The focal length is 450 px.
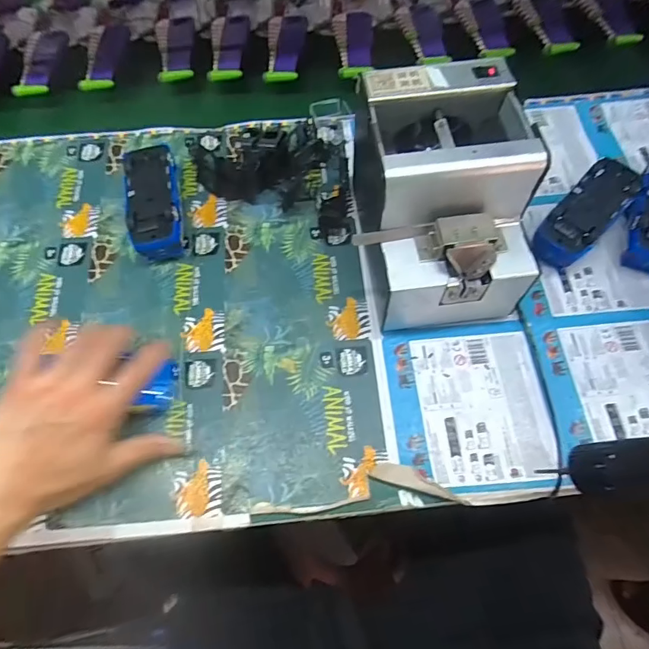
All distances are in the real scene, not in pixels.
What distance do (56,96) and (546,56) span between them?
64.0 cm

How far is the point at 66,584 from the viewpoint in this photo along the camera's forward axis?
0.959 m

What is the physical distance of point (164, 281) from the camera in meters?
0.465

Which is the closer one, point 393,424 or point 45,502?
point 45,502

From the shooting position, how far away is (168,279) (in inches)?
18.35

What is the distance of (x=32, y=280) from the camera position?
1.540 feet

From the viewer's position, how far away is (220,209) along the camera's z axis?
1.661 feet

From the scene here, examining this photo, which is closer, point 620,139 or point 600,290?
point 600,290

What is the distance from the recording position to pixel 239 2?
64.4cm

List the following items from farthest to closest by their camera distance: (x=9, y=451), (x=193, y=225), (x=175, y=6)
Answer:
(x=175, y=6) > (x=193, y=225) > (x=9, y=451)

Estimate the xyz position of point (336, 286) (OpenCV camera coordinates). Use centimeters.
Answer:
(1.2, -3.8, 46.1)

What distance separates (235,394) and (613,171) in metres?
0.436

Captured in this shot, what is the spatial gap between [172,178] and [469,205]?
0.301 meters

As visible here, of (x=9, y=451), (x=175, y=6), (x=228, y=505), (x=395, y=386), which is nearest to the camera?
(x=9, y=451)

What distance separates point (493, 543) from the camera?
611mm

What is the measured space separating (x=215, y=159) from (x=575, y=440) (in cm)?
43.8

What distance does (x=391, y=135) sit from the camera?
403 mm

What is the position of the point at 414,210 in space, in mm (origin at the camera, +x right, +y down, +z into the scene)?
(74, -93, 371)

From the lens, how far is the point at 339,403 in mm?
408

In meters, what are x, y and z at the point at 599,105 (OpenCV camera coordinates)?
(0.347, -0.276, 0.574)

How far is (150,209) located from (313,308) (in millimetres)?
192

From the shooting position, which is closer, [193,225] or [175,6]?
[193,225]

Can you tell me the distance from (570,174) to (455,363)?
0.277 m
